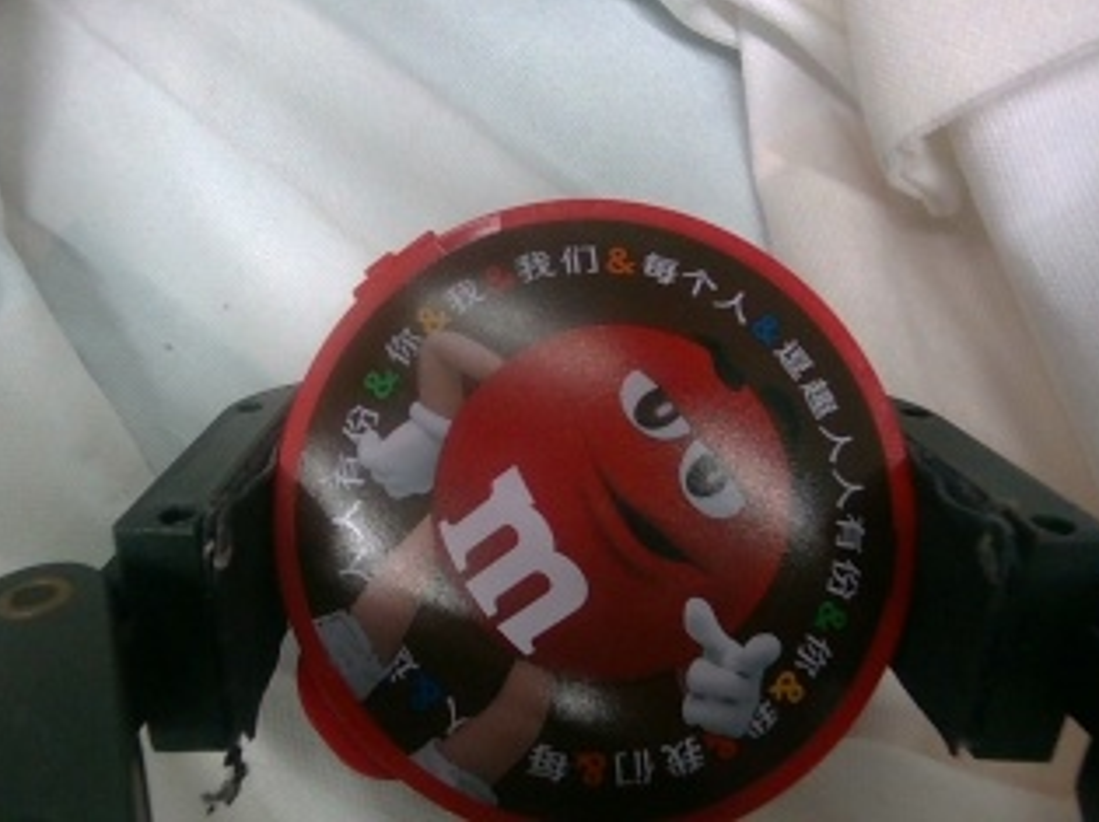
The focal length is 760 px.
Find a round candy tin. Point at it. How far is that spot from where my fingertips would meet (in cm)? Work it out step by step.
Where the fingertips would meet: pixel (552, 445), depth ≈ 11.2 cm
Round candy tin: pixel (593, 480), depth ≈ 8.0 cm
Forward = object depth − fingertip depth = 8.0 − 11.2 = -3.2 cm
Right of the fingertips ≈ 0.2 cm
Down from the fingertips ≈ 0.2 cm
Total distance = √(forward² + right² + down²) = √((-3.2)² + 0.2² + 0.2²) = 3.2 cm
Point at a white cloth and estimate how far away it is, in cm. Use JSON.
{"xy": [92, 176], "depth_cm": 15.3}
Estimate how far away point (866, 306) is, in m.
0.146
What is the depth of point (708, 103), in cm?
16.2
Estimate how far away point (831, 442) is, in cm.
8.0
